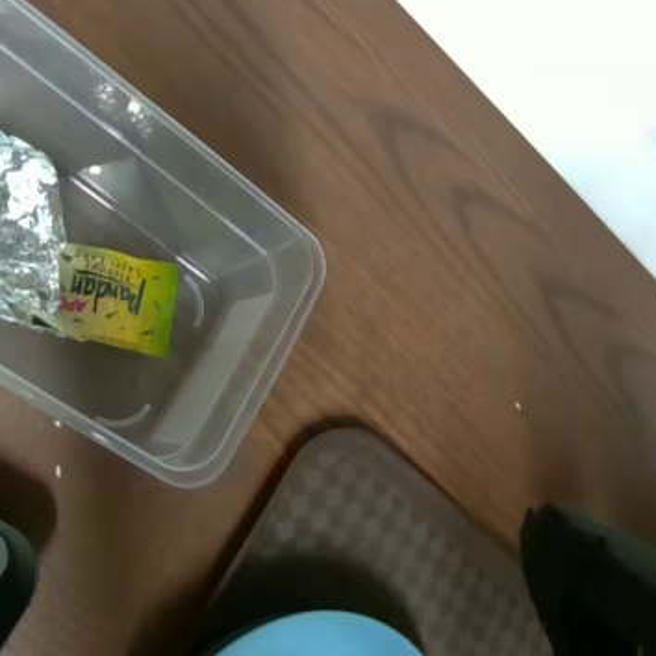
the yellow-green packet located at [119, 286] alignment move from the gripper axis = Left by 68 mm, then down by 56 mm.
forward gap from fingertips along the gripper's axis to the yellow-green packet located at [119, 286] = 238 mm.
